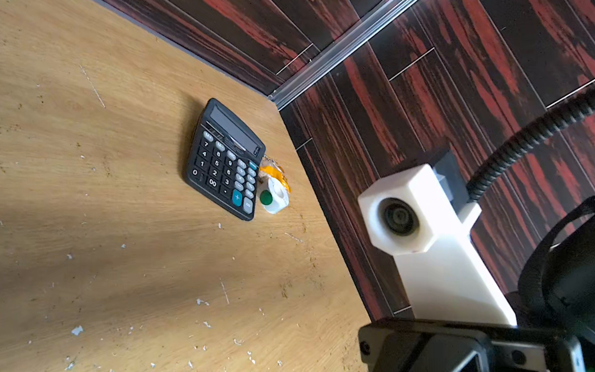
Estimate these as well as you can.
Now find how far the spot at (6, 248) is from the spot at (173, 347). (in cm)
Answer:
approx. 14.6 cm
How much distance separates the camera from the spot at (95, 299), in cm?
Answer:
approx. 26.9 cm
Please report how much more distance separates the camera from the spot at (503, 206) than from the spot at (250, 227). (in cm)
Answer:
approx. 13.1 cm
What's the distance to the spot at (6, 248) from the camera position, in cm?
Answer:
approx. 24.3 cm
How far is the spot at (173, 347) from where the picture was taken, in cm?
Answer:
approx. 29.9 cm
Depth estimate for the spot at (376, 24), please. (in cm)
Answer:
approx. 77.6 cm
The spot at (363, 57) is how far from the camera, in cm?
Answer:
approx. 79.7 cm
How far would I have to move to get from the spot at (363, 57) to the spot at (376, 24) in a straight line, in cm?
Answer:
approx. 6.8 cm
